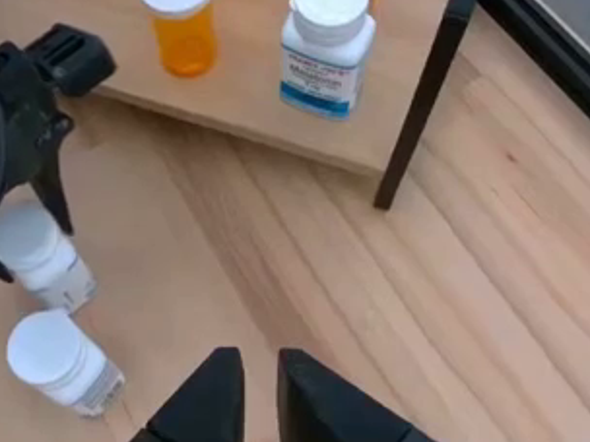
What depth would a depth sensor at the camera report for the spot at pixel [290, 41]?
Roughly 37.0 centimetres
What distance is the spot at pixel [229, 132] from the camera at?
Roughly 42.6 centimetres
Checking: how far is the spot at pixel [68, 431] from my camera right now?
Roughly 36.8 centimetres
